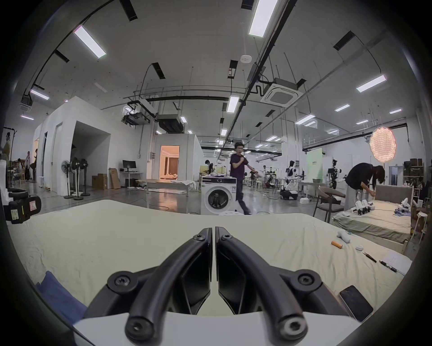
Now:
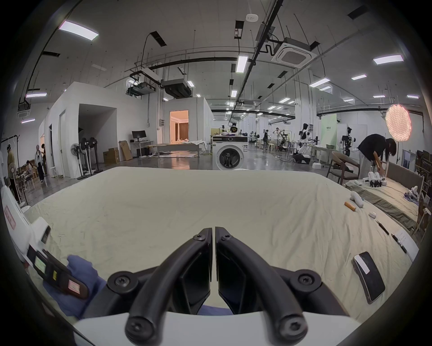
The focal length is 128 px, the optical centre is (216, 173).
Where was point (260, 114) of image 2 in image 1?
[248, 152]
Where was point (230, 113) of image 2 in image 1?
[219, 150]
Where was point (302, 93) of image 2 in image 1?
[288, 130]
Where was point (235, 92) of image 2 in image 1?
[225, 130]
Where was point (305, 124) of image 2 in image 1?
[291, 161]
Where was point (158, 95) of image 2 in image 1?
[151, 128]
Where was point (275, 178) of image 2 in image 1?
[263, 224]
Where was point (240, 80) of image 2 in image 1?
[230, 119]
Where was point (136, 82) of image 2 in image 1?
[132, 111]
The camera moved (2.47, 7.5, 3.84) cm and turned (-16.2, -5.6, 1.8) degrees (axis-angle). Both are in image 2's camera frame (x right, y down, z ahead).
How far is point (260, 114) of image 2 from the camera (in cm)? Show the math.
In image 1: (248, 152)
Lens distortion: too large to triangulate
Depth ≈ 711.0 cm
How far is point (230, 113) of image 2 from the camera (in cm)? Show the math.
In image 1: (219, 150)
Lens distortion: too large to triangulate
Depth ≈ 746.3 cm
